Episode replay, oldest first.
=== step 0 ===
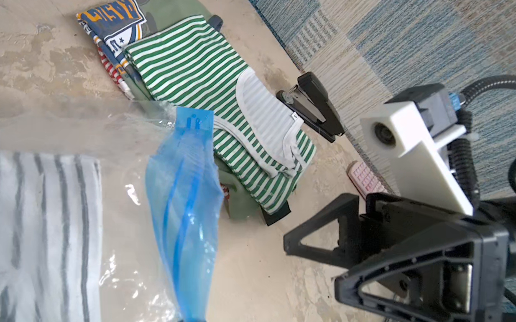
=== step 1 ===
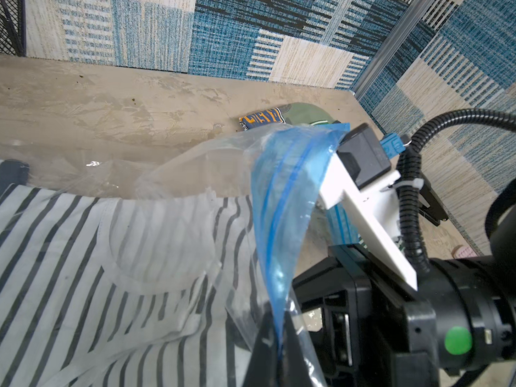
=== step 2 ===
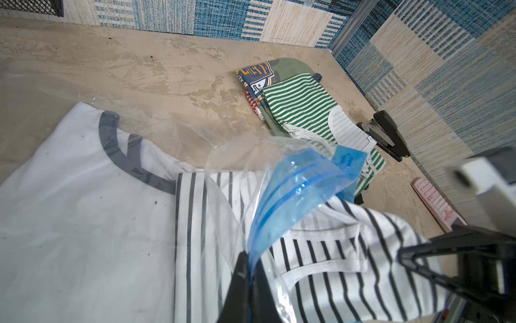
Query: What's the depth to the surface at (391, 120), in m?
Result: Depth: 0.47 meters.
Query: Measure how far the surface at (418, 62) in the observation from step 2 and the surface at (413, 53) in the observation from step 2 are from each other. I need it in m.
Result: Close to 0.03 meters.
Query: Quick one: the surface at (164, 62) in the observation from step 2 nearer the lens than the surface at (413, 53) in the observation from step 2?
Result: yes
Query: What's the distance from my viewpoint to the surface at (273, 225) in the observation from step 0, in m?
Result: Close to 0.40 meters.
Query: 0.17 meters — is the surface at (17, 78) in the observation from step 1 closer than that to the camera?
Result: no
